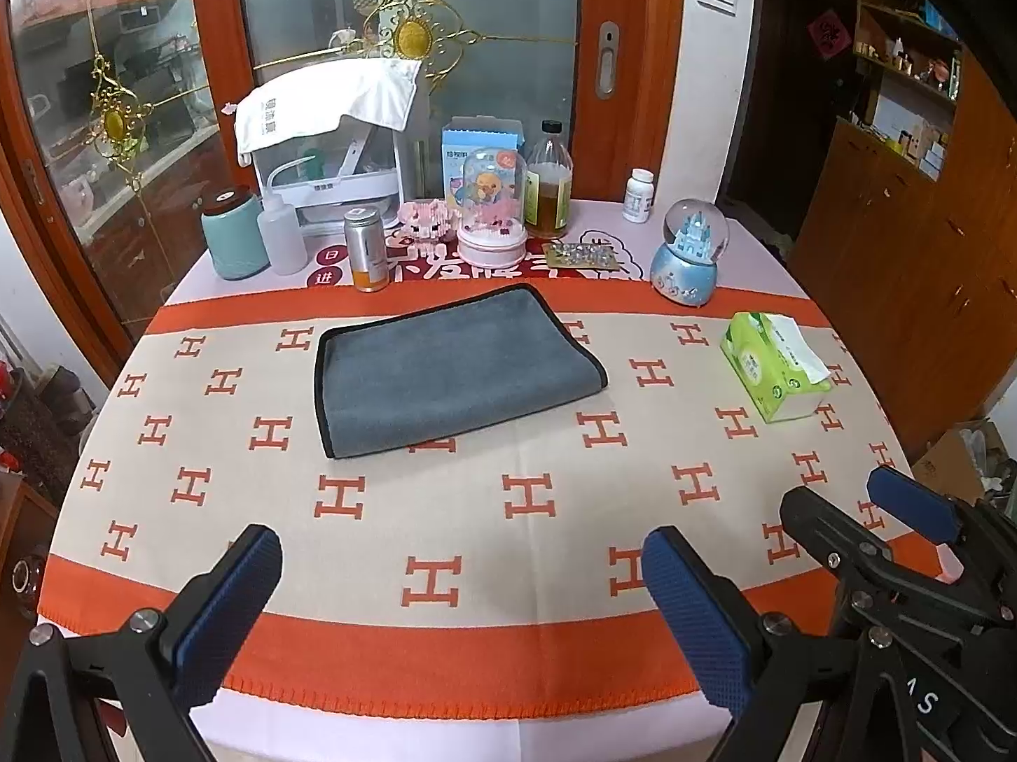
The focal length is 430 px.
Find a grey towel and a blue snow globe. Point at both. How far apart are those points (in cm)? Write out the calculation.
Grey towel: pixel (453, 371), depth ≈ 46.7 cm
Blue snow globe: pixel (690, 252), depth ≈ 51.5 cm
Offset across the image ≈ 37.7 cm
Depth offset = 51.5 - 46.7 = 4.8 cm
Straight-line distance = √(offset across the image² + depth offset²) = √(37.7² + 4.8²) = 38.0 cm
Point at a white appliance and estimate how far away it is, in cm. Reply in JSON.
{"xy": [337, 144], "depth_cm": 57.7}
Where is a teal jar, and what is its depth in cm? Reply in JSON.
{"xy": [234, 235], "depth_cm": 57.4}
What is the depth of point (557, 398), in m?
0.437
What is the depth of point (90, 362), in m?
1.072
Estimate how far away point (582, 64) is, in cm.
58.3
